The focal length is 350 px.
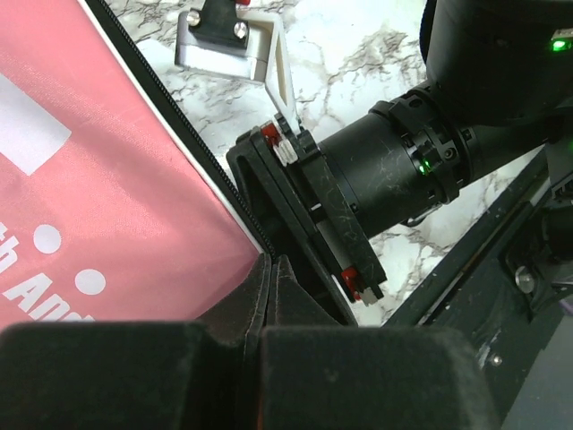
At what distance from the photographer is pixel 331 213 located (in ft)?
0.477

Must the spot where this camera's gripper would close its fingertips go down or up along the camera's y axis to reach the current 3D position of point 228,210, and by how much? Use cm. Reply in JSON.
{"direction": "up", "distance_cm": 2.3}

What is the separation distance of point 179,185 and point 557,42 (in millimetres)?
138

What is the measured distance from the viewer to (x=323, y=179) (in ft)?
0.465

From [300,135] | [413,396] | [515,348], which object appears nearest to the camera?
[413,396]

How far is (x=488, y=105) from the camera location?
132mm

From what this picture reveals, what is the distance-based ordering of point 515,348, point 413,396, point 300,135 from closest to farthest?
point 413,396 → point 300,135 → point 515,348

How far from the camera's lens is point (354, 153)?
0.510 ft

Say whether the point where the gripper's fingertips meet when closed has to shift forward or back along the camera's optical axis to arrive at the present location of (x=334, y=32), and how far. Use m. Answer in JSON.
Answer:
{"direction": "forward", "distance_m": 0.174}

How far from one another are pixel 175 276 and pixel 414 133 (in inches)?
4.69

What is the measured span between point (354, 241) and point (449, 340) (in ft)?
0.382

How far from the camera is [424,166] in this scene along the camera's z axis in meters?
0.152

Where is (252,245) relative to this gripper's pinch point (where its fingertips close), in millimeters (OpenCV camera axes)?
(-9, -7, 1)

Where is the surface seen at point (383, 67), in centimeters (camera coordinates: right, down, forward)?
(9.4, -15.1, 34.6)

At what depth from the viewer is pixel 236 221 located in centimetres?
14.9

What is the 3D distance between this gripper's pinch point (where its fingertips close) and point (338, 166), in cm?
5.1

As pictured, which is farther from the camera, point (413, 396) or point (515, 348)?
point (515, 348)

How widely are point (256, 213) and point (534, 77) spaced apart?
112 mm

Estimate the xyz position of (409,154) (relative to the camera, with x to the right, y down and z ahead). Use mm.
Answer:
(52, -28, 152)

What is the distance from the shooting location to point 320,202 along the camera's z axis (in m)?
0.145

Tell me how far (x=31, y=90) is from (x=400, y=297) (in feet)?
0.937

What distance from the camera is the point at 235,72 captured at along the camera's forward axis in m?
0.147

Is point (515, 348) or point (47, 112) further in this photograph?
point (515, 348)

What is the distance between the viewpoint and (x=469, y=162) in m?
0.153

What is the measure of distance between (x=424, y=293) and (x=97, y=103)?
29.0cm

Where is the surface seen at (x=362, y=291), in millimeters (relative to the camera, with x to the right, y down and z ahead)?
(34, 33, 162)

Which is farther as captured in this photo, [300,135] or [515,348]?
[515,348]
